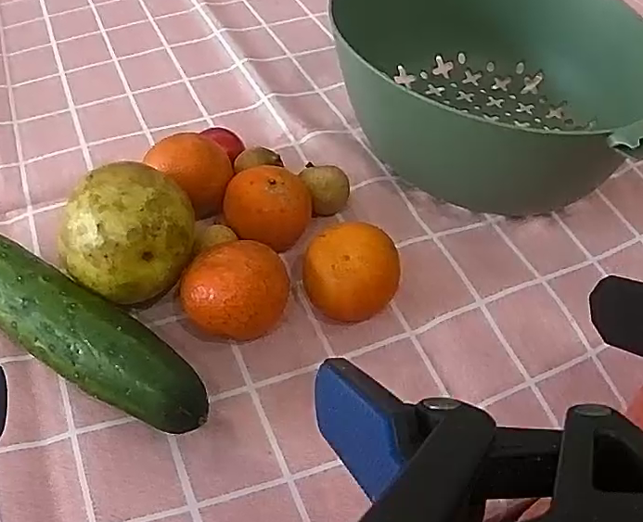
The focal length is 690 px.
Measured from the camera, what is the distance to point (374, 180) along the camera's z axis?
1.232 ft

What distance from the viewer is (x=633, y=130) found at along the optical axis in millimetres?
290

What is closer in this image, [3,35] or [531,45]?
[531,45]

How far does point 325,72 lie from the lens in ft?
1.469

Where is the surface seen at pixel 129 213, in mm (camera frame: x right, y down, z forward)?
(-79, -19, 278)

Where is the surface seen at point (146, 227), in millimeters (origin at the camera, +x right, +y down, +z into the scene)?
(-72, -14, 279)

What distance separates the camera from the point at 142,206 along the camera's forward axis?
280 millimetres

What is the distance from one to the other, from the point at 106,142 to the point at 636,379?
317mm

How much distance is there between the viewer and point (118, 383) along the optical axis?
0.256m

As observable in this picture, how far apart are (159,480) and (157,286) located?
8.4 centimetres

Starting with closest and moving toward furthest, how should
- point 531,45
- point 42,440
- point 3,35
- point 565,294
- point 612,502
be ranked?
point 612,502 → point 42,440 → point 565,294 → point 531,45 → point 3,35

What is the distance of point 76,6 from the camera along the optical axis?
506mm

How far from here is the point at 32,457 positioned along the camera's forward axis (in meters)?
0.259

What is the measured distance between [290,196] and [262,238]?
0.95 inches

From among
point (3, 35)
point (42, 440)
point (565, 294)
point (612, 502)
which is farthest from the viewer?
point (3, 35)

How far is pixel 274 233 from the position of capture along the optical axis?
32.5cm

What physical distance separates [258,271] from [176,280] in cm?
3.9

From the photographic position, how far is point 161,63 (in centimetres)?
45.0

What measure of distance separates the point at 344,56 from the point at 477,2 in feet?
0.494

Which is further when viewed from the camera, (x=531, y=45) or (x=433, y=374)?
(x=531, y=45)

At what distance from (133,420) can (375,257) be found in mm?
123

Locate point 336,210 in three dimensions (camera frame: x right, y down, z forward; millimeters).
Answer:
(8, -26, 354)

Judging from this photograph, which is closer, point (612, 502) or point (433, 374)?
point (612, 502)
